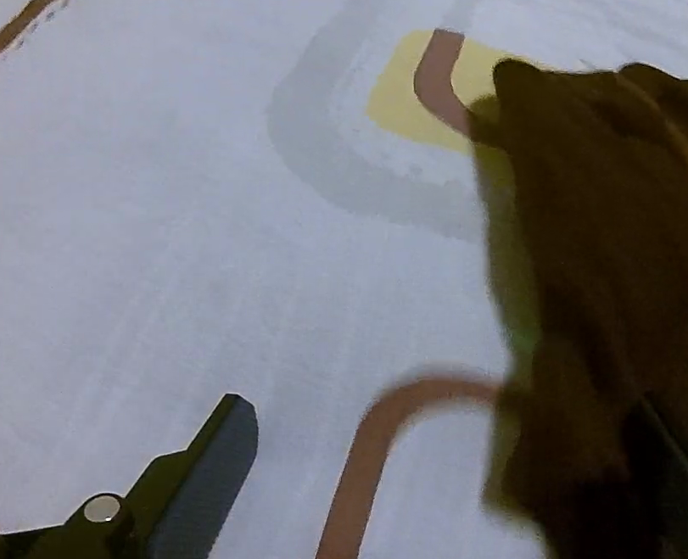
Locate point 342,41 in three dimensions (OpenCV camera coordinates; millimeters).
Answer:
(-4, -96, 197)

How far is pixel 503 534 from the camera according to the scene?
10.1cm

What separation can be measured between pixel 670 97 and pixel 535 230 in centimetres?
11.2

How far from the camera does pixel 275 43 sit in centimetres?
19.4

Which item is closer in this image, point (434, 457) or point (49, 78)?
point (434, 457)

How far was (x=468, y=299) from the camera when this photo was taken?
0.439ft

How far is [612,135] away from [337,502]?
0.146 m

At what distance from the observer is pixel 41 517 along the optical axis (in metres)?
0.097

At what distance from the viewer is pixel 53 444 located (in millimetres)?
106

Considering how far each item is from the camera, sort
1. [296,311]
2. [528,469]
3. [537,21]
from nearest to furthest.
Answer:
1. [528,469]
2. [296,311]
3. [537,21]

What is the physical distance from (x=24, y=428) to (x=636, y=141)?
0.690 feet

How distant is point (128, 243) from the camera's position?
13.9cm

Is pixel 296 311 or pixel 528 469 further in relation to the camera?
pixel 296 311

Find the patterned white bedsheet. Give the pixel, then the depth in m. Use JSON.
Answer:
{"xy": [141, 204], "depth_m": 0.146}

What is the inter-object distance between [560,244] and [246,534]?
0.351 ft

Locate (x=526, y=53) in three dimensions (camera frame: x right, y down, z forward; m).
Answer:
(0.077, -0.100, 0.203)

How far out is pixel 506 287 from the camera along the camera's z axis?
0.136m

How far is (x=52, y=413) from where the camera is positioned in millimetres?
110
